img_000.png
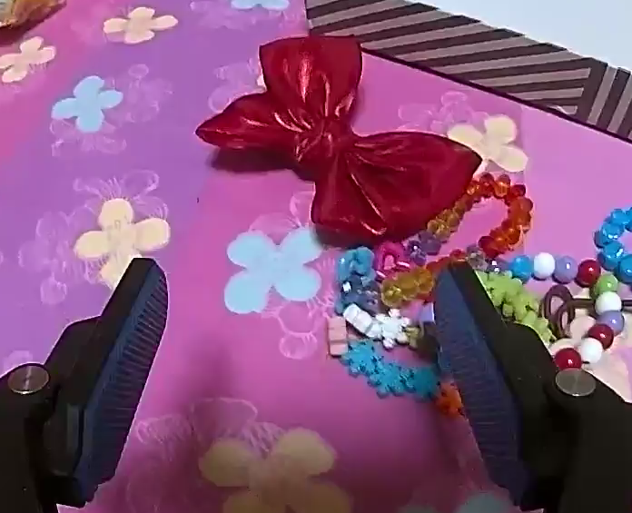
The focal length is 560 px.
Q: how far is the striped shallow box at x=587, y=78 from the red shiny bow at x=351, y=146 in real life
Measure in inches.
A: 4.3
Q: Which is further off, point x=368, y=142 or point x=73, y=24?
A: point x=73, y=24
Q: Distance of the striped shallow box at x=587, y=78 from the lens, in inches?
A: 8.5
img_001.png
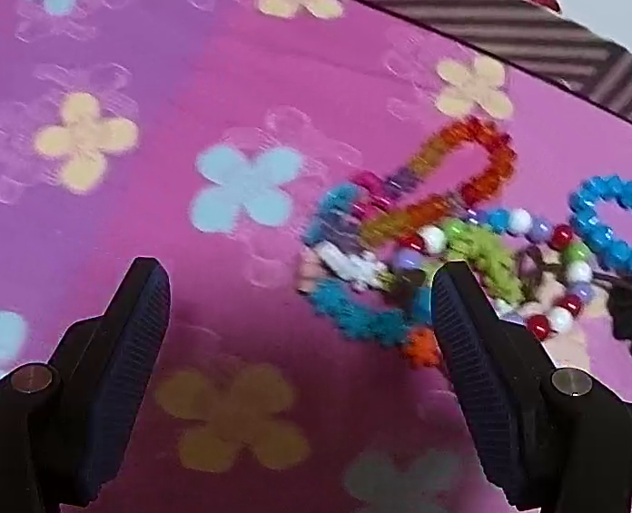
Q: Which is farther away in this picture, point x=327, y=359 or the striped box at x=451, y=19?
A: striped box at x=451, y=19
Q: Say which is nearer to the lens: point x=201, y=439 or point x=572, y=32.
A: point x=201, y=439
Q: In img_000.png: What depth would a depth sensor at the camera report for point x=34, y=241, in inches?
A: 8.4
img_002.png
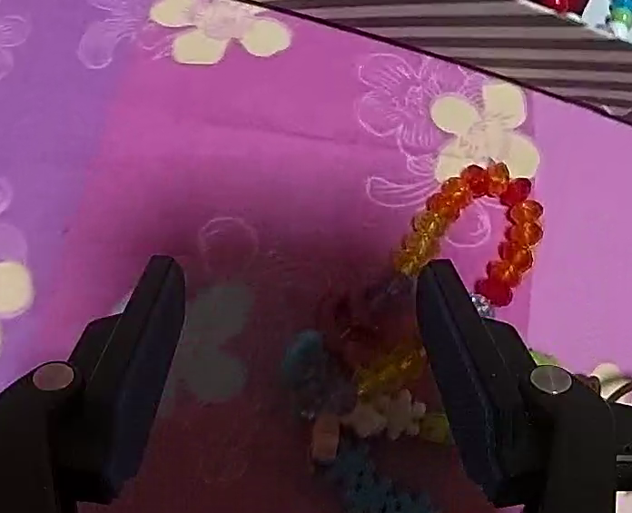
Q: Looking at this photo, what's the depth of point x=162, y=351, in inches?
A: 4.0
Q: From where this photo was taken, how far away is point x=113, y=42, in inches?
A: 6.3
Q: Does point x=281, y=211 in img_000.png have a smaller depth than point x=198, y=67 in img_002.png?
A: No.
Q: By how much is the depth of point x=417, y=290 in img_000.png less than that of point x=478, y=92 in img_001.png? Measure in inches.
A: 1.5
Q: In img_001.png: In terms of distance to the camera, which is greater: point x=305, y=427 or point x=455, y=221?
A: point x=455, y=221
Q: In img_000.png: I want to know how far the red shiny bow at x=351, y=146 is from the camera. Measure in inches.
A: 8.4
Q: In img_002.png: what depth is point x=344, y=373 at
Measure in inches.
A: 5.3
